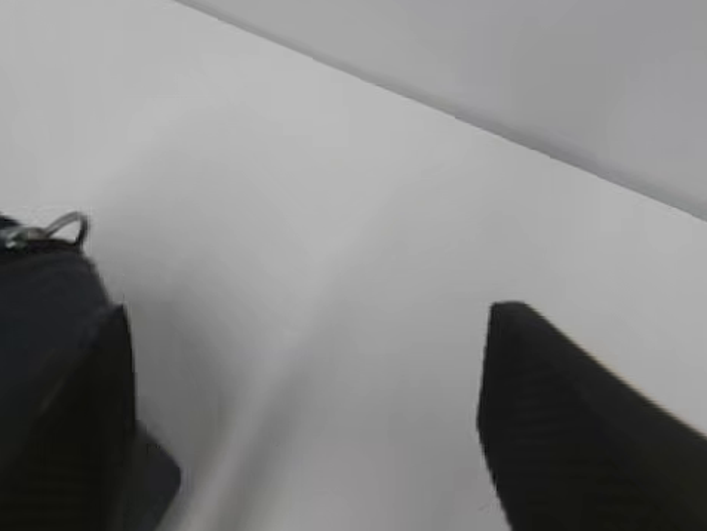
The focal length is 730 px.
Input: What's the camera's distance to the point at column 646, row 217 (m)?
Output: Its depth is about 0.407 m.
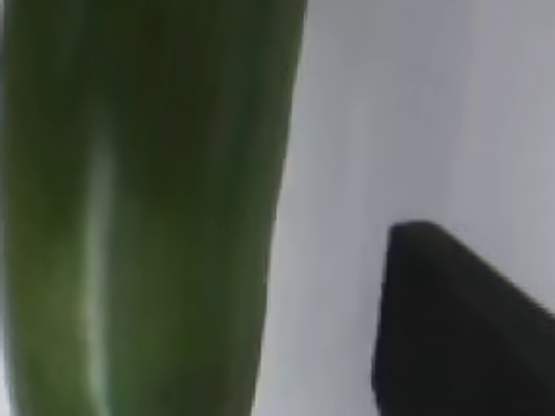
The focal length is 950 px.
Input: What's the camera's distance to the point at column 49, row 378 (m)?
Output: Its depth is about 0.147 m.
